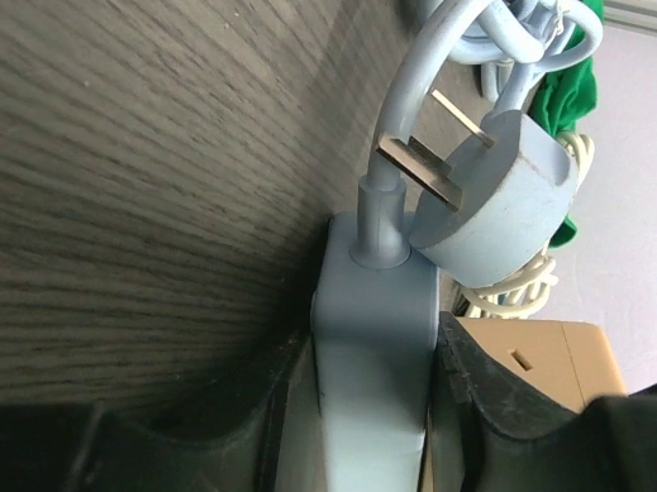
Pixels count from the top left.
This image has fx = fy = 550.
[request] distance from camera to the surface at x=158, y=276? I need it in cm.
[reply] Estimated at 9 cm.
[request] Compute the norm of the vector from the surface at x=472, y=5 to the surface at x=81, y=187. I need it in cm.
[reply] Looks like 9 cm.
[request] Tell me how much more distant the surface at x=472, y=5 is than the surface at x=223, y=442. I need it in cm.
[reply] 5 cm behind.
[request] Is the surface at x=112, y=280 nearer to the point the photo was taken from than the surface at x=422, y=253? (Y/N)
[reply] Y
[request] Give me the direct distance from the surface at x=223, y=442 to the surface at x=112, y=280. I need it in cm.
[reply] Around 3 cm, point to point.
